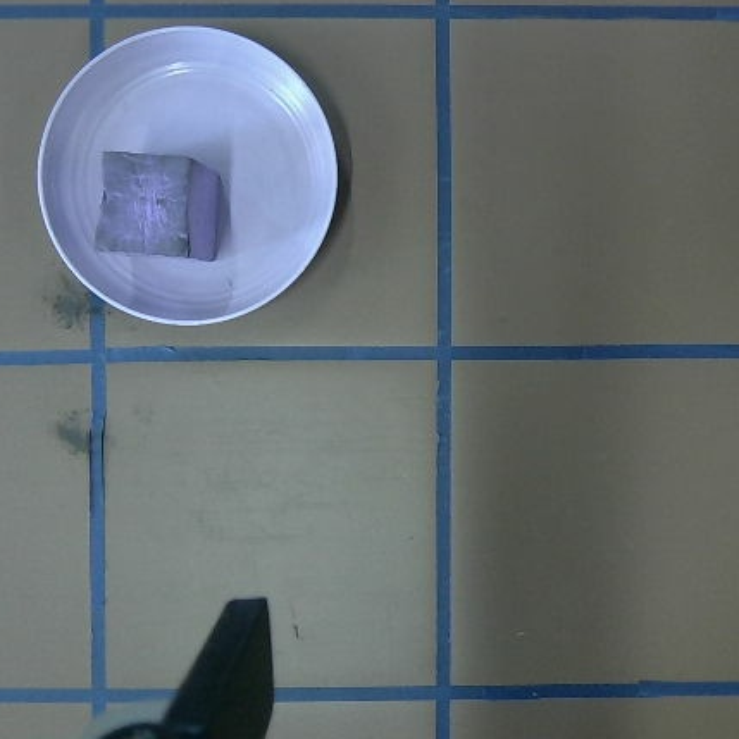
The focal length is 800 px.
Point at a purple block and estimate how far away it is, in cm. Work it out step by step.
Position in the image: (159, 205)
Opposite edges: (101, 200), (221, 211)
Size in pixels = √((221 - 101)² + (211 - 200)²) = 121 px
Real size ≈ 7.6 cm
Distance = focal length · real size / size in pixels = 800 · 7.6 / 121 = 50.2 cm
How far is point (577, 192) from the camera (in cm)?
55.8
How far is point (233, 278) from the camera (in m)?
0.55
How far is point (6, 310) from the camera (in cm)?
55.3
